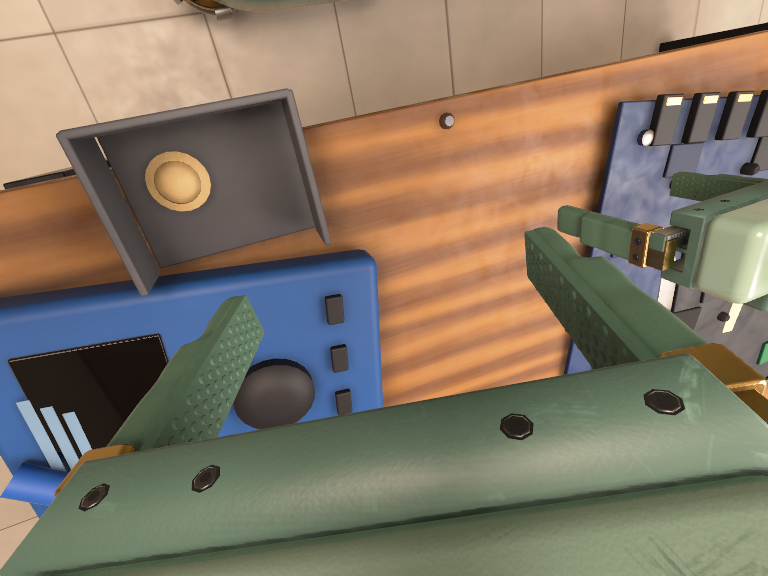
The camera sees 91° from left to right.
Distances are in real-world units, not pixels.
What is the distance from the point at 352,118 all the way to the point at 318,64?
730mm

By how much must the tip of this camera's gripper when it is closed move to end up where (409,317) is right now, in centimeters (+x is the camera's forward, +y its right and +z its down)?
(31.5, 3.1, 3.7)

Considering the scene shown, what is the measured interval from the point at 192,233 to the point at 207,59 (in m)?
0.76

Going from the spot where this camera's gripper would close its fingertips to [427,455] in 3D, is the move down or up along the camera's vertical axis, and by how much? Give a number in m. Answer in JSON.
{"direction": "down", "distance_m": 0.026}

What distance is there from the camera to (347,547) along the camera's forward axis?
0.05 metres

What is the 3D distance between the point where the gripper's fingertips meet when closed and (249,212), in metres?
0.25

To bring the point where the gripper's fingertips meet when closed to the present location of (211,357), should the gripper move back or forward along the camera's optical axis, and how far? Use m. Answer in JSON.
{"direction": "back", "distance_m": 0.031}

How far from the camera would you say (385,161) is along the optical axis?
0.39m

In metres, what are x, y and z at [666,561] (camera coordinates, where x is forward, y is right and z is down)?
(0.038, 0.028, 0.028)

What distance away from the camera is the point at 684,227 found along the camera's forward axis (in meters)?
0.23

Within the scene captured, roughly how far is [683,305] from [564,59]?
0.93m

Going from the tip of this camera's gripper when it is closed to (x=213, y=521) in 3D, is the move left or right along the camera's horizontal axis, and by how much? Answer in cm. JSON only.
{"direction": "left", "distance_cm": 2.5}

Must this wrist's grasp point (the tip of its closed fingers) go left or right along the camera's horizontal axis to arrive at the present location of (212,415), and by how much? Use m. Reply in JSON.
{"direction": "left", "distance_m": 0.052}

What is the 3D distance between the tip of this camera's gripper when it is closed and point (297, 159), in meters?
0.22

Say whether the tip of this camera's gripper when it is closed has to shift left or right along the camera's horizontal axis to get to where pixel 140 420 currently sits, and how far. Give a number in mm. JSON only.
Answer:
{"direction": "left", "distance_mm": 64}

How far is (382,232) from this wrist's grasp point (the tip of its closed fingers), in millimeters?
268

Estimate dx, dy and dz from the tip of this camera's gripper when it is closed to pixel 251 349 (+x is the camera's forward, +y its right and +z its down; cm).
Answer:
(-0.4, -5.2, 2.5)

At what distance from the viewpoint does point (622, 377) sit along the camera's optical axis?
59 mm

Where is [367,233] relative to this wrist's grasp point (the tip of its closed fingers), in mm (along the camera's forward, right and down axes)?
(256, -18, -58)

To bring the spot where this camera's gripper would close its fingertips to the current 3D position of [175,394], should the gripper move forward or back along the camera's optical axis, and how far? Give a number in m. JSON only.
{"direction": "back", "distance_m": 0.046}
